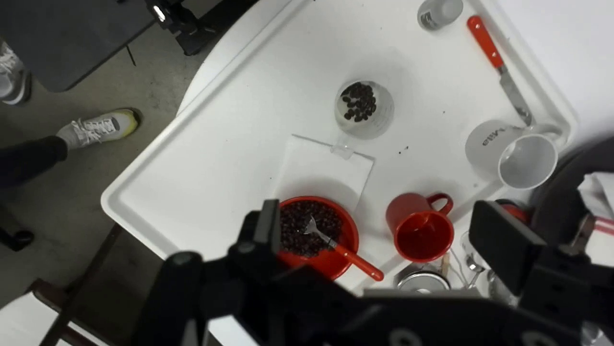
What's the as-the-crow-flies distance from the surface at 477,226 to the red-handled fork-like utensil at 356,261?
It comes to 41.8 centimetres.
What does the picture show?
A top-down view of a white tray holding a red bowl of dark beans with a fork, a clear container with more beans, mugs and a knife, with part of a gripper at the bottom and a person's shoe at the left.
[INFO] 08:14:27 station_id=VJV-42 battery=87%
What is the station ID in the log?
VJV-42
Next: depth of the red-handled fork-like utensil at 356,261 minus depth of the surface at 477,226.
40.1 centimetres behind.
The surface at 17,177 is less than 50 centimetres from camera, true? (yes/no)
No.
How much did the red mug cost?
I can't tell the mug's price from the photo.
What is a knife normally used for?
It is normally used for cutting or spreading food.
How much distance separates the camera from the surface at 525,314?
8.0 centimetres, roughly.
